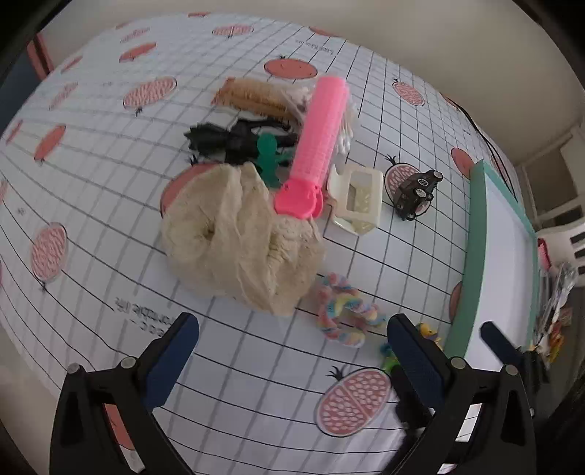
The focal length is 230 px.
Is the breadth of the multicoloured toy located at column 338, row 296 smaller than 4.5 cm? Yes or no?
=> yes
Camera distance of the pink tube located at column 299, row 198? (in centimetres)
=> 14.1 cm
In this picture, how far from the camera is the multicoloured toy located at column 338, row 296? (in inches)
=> 5.6 in
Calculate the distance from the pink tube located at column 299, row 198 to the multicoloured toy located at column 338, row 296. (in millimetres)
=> 68 mm
